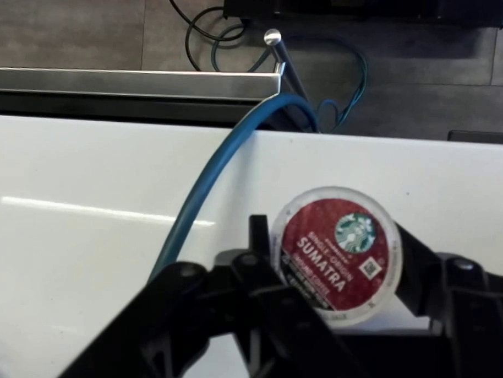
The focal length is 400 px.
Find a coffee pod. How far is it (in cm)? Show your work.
Location: (337, 256)
Endpoints: (289, 202), (389, 298)
Apparent size = √((389 − 289)² + (298 − 202)²) = 139 px
Actual size ≈ 4.8 cm
Distance from the camera = focal length × actual size ÷ apparent size = 400 × 4.8 ÷ 139 = 13.8 cm
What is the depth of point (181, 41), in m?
1.160
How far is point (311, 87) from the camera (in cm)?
110.1
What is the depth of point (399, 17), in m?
0.956
